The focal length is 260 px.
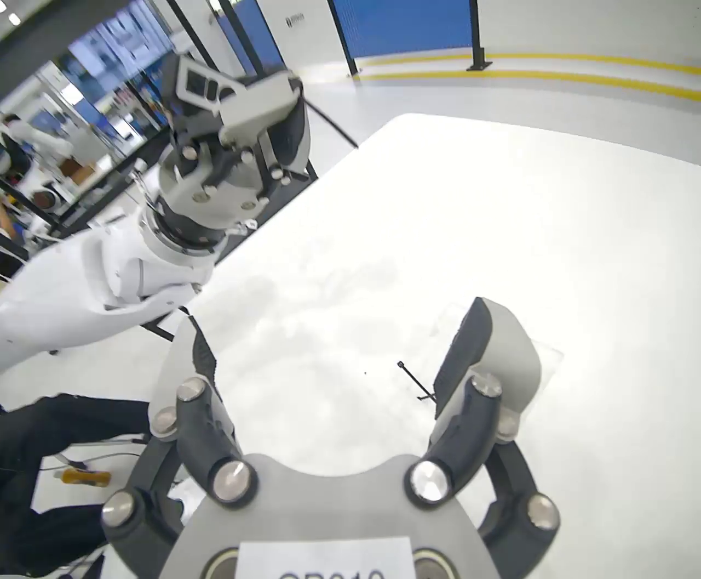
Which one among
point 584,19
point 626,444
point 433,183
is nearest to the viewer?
point 626,444

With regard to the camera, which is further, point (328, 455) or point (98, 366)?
point (98, 366)

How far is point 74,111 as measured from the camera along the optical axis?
189.0 cm

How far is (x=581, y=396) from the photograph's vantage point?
207 mm

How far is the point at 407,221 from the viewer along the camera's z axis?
0.378 meters

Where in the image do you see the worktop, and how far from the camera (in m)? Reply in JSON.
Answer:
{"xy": [493, 218], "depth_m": 0.333}

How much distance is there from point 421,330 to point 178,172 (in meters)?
0.258

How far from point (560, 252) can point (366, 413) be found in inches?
10.48

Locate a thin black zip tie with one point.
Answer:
(334,125)

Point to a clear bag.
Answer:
(549, 357)

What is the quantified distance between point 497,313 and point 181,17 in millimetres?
986

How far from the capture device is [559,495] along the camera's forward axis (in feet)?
0.585

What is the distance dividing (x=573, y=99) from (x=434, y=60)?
2.594 ft

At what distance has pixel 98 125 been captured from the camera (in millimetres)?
2016

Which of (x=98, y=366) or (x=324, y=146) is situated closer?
(x=98, y=366)

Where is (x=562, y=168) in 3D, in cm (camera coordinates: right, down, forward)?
(28.9, -14.6, 33.6)

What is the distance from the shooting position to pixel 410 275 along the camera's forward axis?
1.082ft

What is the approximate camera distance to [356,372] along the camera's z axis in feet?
0.935

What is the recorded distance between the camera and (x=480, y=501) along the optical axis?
194 mm

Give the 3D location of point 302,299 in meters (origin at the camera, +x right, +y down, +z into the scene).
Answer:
(-0.054, 0.027, 0.362)
